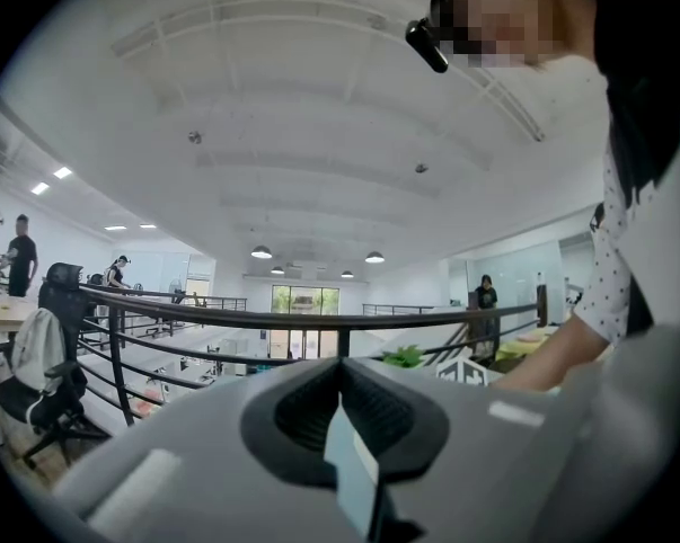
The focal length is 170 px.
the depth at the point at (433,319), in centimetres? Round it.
90 cm
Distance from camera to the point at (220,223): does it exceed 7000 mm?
No
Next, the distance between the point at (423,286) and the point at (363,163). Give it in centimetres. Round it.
358 cm
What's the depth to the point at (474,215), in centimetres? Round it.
295 cm
